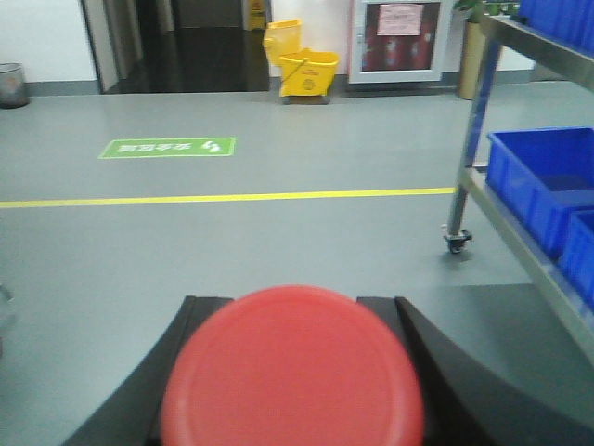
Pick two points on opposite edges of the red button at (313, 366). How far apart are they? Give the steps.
True size ≈ 4.3 cm
Endpoints: (174, 366), (411, 366)
Apparent size = 411 − 174 = 237 px
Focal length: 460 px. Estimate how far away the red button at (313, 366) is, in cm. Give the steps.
Distance from the camera = focal length × true size ÷ apparent size = 460 × 4.3 ÷ 237 = 8.3 cm
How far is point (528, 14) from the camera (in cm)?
122.6
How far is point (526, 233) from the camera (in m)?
1.262
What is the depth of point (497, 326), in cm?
148.9
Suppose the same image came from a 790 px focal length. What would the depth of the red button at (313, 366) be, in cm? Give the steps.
Distance from the camera = focal length × true size ÷ apparent size = 790 × 4.3 ÷ 237 = 14.3 cm
